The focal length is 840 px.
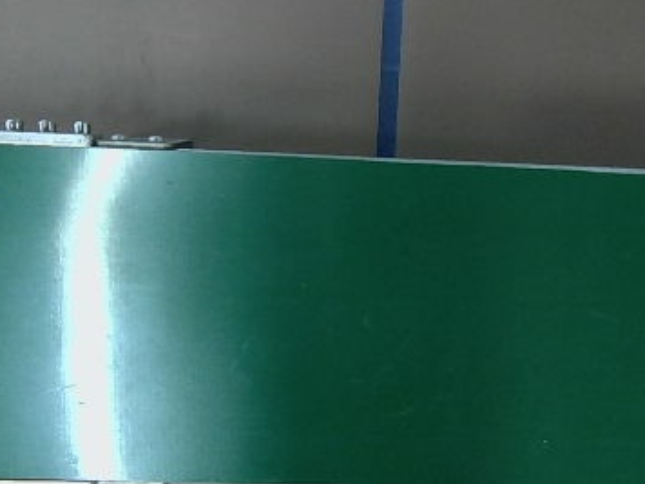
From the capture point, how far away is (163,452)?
376 mm

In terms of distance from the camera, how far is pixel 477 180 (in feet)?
1.22

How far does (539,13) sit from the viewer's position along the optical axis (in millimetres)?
428

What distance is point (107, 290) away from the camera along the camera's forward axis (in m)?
0.37

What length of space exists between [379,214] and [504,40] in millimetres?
127

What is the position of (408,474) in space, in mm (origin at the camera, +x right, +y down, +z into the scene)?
(40, 107, 381)

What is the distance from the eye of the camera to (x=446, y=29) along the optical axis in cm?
42.7

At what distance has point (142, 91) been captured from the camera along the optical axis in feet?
1.40

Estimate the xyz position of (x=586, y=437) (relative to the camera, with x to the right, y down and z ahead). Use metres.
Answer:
(0.122, 0.091, 0.384)

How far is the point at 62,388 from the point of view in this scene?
372 mm

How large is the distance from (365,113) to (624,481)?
219 millimetres

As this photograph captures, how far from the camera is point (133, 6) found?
42.1 centimetres

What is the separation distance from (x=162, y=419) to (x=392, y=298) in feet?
0.38

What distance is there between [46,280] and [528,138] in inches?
9.74

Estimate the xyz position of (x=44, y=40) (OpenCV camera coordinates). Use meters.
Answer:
(-0.138, -0.099, 0.422)

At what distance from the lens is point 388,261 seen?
37.3 centimetres

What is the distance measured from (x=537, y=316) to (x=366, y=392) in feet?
0.28

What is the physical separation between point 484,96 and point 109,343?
8.76 inches

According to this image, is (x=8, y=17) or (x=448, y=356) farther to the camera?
(x=8, y=17)

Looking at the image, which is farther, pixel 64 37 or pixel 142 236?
pixel 64 37

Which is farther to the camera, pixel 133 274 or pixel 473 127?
pixel 473 127
